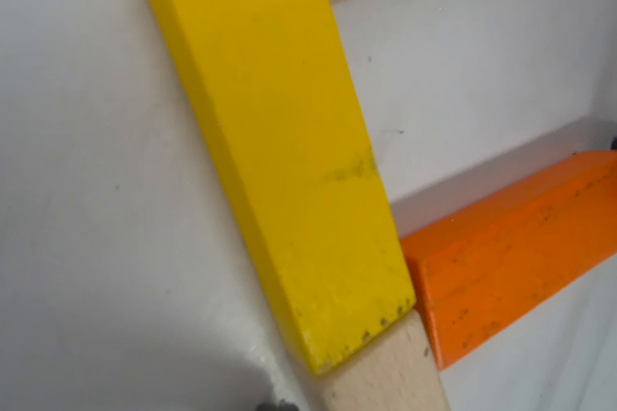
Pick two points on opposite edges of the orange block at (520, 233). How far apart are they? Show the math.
True span ≈ 3.1 cm
Edges: (499, 191), (551, 295)
Apparent span = √((551 − 499)² + (295 − 191)²) = 116 px
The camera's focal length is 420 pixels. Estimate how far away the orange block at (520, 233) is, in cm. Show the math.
Depth = focal length × true span ÷ apparent span = 420 × 3.1 ÷ 116 = 11.2 cm
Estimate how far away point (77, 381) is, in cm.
7.8
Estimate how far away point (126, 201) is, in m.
0.08
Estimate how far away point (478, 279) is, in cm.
10.4
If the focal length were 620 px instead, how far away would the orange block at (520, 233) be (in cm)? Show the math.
Depth = focal length × true span ÷ apparent span = 620 × 3.1 ÷ 116 = 16.6 cm
